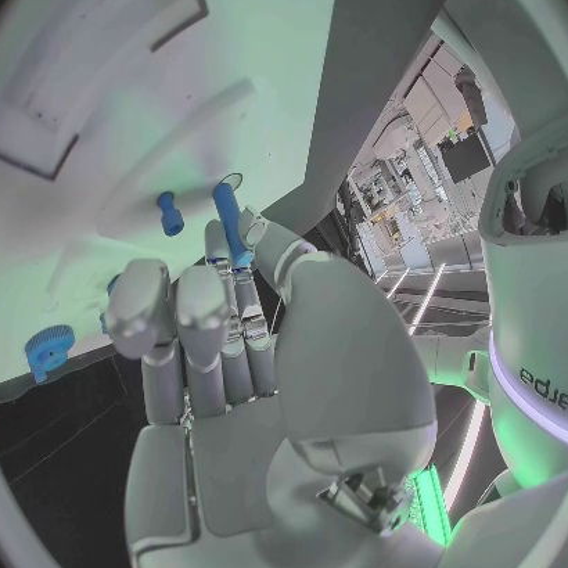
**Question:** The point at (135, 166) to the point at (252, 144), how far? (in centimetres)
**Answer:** approximately 7.9 cm

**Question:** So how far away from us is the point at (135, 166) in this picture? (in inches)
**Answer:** approximately 2.7 in

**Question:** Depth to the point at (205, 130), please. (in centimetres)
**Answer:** approximately 8.3 cm

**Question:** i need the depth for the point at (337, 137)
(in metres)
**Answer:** approximately 0.186 m

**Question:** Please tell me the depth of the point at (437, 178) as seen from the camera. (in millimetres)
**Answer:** approximately 2022 mm

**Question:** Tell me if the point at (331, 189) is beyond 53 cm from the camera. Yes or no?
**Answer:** no

